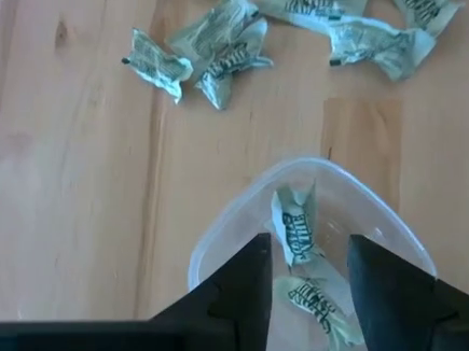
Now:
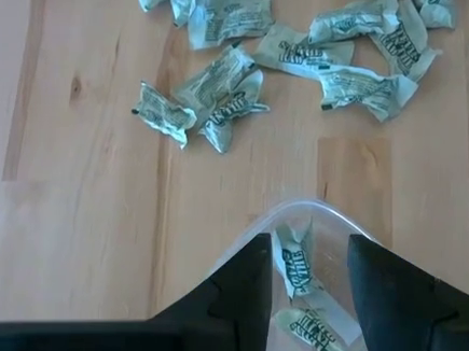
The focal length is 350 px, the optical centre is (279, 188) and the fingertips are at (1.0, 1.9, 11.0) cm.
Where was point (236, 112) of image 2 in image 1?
[237, 65]
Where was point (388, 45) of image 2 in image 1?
out of view
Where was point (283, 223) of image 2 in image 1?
[284, 185]
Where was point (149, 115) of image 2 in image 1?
[141, 66]
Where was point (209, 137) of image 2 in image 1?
[206, 91]
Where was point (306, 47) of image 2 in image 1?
out of view
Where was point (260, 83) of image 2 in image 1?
[263, 34]
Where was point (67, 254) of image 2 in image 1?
[51, 216]
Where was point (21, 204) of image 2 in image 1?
[1, 158]
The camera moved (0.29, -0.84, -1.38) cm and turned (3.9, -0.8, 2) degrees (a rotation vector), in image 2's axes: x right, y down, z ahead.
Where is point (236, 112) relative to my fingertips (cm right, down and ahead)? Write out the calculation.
Match in image 1: (237, 65)
Lens distortion: small
Without the rotation = (237, 65) rotated by (-3.9, 0.8, -2) degrees = (239, 93)
Parallax in y = 93 - 112 = -19 px
Pixels from centre = 93 - 188 = -95 px
Depth = (focal length · move down - pixels from centre · move ahead) / parallax = (350 · (-0.84) - (-95) · (-1.38)) / (-19) = (-294 - 131.1) / (-19) = -425.1 / (-19) = 22.4 cm
Right of the camera = (x - centre x) · depth / focal length = (236 - 279) · 22.4 / 350 = -2.8 cm
Down from the camera = (y - centre y) · depth / focal length = (112 - 188) · 22.4 / 350 = -4.9 cm
Offset = (right, down, depth) - fingertips = (-2.8, -4.9, 22.4) - (1.0, 1.9, 11.0) = (-3.8, -6.8, 11.4) cm
Is that point where the fingertips would close? no
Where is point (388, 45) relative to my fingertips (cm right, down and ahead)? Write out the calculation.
Match in image 1: out of view, so can't triangulate
Depth by eye ≈ 21.0 cm
Right of the camera = (x - centre x) · depth / focal length = (388 - 279) · 21.0 / 350 = 6.5 cm
Down from the camera = (y - centre y) · depth / focal length = (45 - 188) · 21.0 / 350 = -8.6 cm
Offset = (right, down, depth) - fingertips = (6.5, -8.6, 21.0) - (1.0, 1.9, 11.0) = (5.5, -10.5, 10.0) cm
Is that point where the fingertips would close? no
